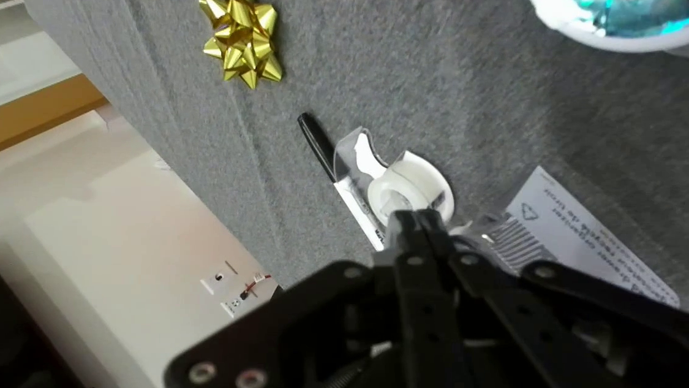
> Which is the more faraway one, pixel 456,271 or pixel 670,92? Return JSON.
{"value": "pixel 670,92"}
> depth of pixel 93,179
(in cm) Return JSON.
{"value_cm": 171.7}
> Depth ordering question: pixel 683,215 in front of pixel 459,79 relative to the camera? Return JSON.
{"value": true}
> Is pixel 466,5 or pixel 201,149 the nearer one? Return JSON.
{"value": "pixel 466,5"}
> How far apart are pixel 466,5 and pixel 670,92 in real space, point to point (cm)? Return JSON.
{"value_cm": 8.4}
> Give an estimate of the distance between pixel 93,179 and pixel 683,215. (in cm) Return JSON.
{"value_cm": 189.3}
